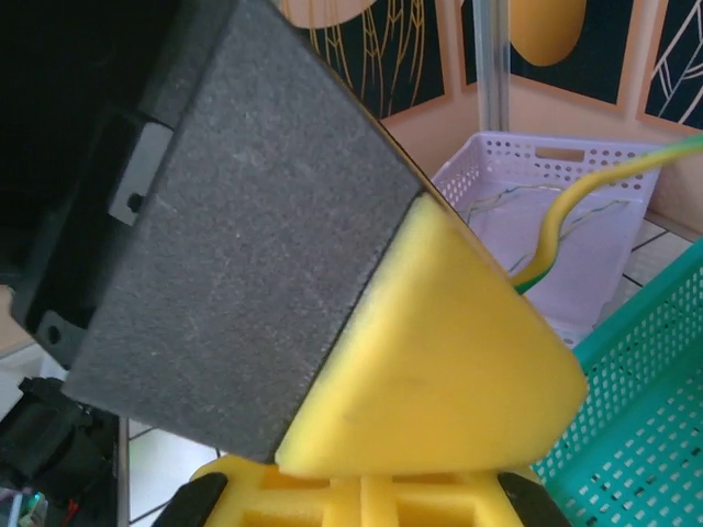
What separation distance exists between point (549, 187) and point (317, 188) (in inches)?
27.04

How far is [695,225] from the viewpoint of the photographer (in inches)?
21.47

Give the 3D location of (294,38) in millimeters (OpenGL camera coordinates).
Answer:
(-6, 23, -44)

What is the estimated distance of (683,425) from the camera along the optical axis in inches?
14.60

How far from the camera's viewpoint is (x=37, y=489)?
1.376 feet

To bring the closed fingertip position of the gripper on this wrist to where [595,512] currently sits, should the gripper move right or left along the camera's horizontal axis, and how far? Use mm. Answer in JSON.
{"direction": "right", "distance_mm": 191}

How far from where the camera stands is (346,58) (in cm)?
66.0

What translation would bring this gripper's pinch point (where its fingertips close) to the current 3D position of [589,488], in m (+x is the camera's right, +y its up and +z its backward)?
(0.193, -0.146, -0.258)

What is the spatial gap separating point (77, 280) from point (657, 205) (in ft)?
2.280

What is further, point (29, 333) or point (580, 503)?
point (580, 503)

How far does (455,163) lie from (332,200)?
63.0 centimetres

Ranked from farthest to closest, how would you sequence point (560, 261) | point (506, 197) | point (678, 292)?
1. point (506, 197)
2. point (560, 261)
3. point (678, 292)

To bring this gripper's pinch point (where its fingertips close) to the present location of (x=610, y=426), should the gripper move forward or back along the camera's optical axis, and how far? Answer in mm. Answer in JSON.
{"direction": "forward", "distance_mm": 282}

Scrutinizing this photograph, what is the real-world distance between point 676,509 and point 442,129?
0.639 m

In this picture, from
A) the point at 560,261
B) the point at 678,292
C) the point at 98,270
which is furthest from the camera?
the point at 560,261

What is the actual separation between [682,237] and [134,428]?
0.716 metres

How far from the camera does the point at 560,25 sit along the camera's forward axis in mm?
605

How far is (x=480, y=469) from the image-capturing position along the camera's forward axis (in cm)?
6.2

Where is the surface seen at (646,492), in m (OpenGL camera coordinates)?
(0.234, -0.178, -0.340)

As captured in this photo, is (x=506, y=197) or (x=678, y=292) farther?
(x=506, y=197)

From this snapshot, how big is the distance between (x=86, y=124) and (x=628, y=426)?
451 mm

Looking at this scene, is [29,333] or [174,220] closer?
[174,220]

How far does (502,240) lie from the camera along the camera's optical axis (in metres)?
0.593

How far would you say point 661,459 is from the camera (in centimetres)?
35.4

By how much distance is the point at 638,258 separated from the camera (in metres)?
0.521

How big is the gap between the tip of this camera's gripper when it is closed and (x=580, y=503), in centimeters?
34.8

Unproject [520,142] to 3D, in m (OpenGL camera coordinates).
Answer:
(0.251, 0.188, -0.643)
